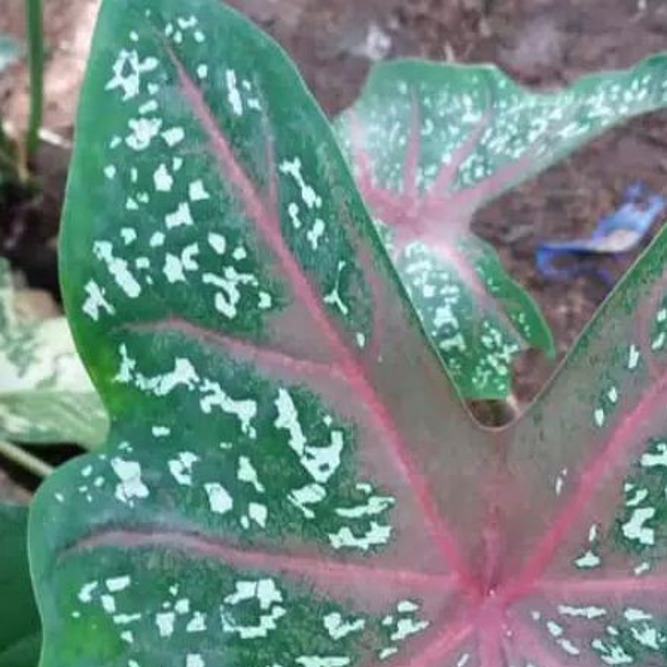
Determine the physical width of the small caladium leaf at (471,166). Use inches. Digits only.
3.2

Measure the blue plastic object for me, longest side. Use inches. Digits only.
2.0

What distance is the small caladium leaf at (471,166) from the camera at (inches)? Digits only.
20.3

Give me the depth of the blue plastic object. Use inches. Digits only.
26.9

